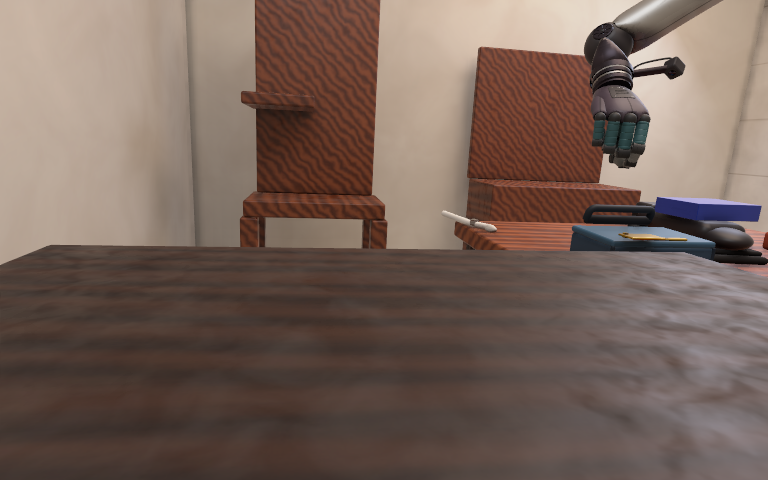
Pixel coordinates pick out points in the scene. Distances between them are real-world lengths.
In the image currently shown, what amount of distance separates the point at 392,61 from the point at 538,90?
29.13 inches

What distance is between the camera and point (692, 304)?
0.394m

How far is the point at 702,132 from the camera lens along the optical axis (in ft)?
8.318

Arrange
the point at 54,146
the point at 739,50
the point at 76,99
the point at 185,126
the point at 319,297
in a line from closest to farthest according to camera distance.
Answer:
the point at 319,297, the point at 54,146, the point at 76,99, the point at 185,126, the point at 739,50

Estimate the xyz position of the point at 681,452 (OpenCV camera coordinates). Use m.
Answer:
(0.131, 0.093, 0.195)

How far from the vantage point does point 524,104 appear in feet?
7.282

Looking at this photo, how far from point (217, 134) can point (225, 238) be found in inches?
20.20

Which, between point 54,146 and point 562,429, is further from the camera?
point 54,146

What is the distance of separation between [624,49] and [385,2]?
165.9 cm

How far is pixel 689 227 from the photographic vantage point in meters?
1.067

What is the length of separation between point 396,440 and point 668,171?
2.909m

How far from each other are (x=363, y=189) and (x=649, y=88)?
5.783ft

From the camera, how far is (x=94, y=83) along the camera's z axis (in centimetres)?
118.6

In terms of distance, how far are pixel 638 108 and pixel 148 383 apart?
0.709 m

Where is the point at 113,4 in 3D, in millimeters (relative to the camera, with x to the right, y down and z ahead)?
(-784, -683, 1290)

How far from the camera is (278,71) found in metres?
1.671

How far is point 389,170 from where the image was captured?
90.89 inches

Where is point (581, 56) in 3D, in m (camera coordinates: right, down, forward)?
(0.981, -0.912, 2.211)

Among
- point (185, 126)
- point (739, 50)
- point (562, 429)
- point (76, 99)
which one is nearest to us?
point (562, 429)

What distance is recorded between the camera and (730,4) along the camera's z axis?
239.5cm

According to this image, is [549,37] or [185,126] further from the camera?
[549,37]

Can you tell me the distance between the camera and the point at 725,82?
2.490 metres

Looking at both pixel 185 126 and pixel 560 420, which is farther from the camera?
pixel 185 126
